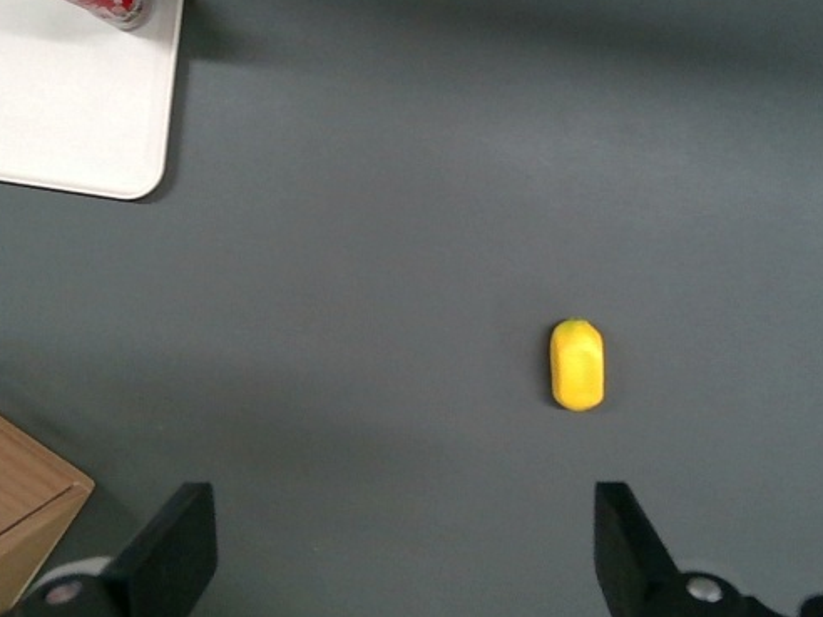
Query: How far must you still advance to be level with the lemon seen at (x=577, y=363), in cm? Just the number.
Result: 39.1
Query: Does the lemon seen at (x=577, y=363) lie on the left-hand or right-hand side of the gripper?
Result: right
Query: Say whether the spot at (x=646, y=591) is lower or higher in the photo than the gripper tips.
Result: lower
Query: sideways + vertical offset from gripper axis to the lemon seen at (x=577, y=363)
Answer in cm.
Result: 12.7 right, 7.4 down
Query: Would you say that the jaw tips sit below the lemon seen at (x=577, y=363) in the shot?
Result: yes
